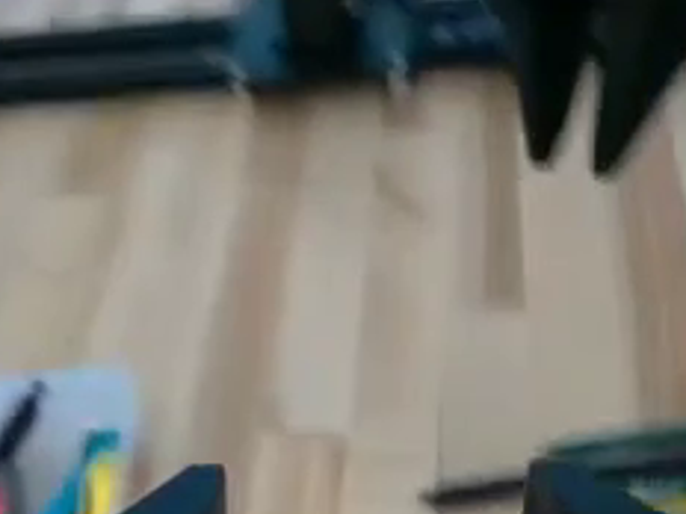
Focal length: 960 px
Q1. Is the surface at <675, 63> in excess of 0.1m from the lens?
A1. Yes

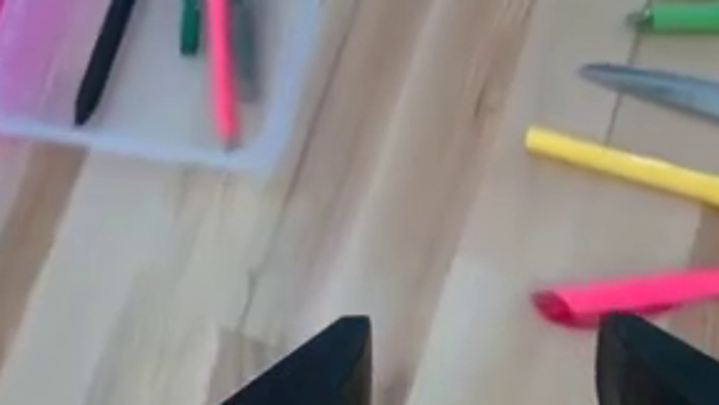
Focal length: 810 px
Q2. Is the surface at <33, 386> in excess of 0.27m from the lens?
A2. Yes

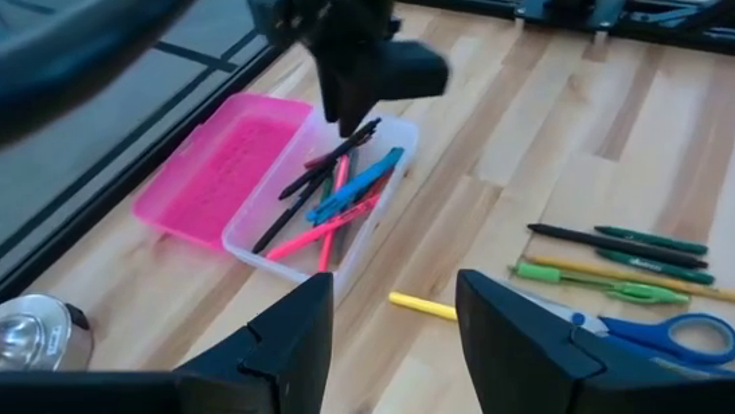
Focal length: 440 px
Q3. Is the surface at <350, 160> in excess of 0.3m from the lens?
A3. Yes

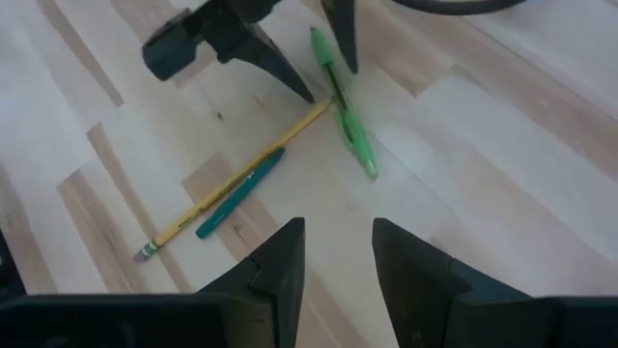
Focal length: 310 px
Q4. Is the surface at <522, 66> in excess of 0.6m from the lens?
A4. No

